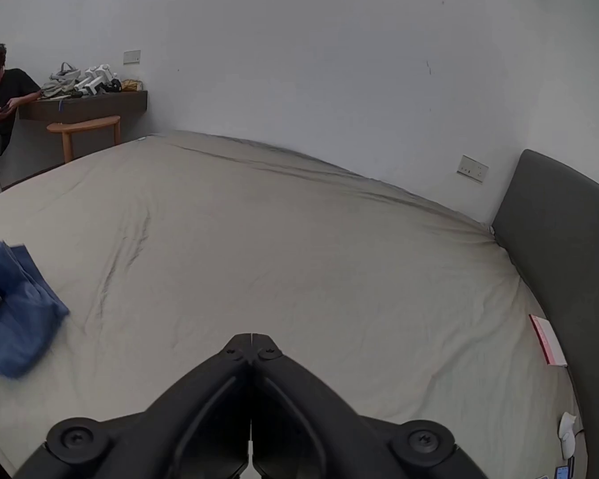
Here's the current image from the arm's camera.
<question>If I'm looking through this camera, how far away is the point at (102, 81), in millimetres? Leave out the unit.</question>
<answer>964</answer>
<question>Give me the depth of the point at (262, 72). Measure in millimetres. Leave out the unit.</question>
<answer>1123</answer>
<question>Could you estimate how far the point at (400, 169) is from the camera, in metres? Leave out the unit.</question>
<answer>1.237</answer>
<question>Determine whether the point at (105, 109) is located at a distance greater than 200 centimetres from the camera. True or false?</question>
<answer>False.</answer>
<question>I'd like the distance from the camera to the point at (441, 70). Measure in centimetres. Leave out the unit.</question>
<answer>93.5</answer>
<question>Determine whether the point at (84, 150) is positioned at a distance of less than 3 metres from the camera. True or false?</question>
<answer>True.</answer>
